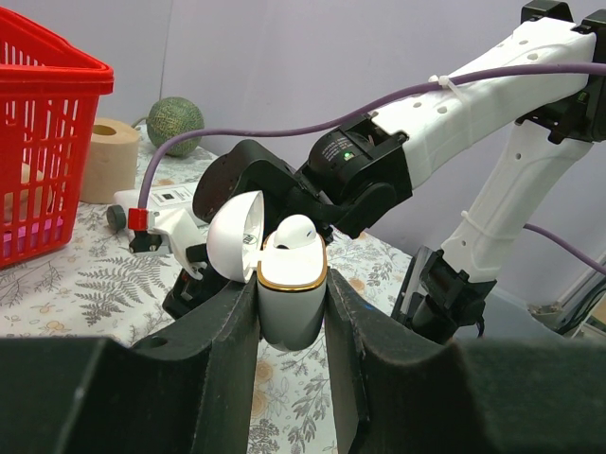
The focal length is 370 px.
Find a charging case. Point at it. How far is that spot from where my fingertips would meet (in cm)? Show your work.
Where the fingertips would meet: pixel (292, 275), depth ≈ 14.9 cm
Charging case: pixel (291, 274), depth ≈ 11.7 cm
Ahead = object depth − fingertip depth = 11.7 − 14.9 = -3.2 cm
Right of the fingertips ≈ 0.0 cm
Down from the fingertips ≈ -0.4 cm
Total distance = √(ahead² + right² + down²) = √((-3.2)² + 0.0² + (-0.4)²) = 3.2 cm
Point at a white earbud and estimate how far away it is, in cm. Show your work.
Pixel: (295, 232)
Edge pixels: (276, 232), (315, 232)
Size in pixels = 315 − 276 = 39 px
Physical size ≈ 1.5 cm
Distance from the camera = focal length × physical size ÷ size in pixels = 370 × 1.5 ÷ 39 = 14.2 cm
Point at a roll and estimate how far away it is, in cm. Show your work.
Pixel: (110, 169)
Edge pixels: (104, 204), (119, 121)
Size in pixels = √((119 − 104)² + (204 − 121)²) = 84 px
Physical size ≈ 13.9 cm
Distance from the camera = focal length × physical size ÷ size in pixels = 370 × 13.9 ÷ 84 = 61.2 cm
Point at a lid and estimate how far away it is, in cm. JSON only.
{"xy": [234, 240], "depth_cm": 11.0}
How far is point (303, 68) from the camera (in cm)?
77.5
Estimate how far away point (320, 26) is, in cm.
73.2
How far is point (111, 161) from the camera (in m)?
0.556
